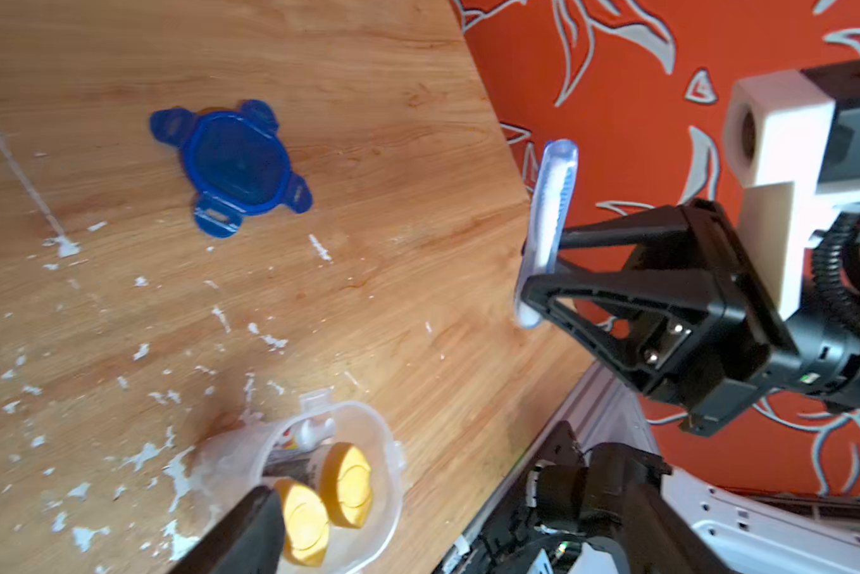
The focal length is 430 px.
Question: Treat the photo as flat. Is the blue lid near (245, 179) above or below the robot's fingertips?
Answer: above

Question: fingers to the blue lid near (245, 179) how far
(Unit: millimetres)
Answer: 335 mm

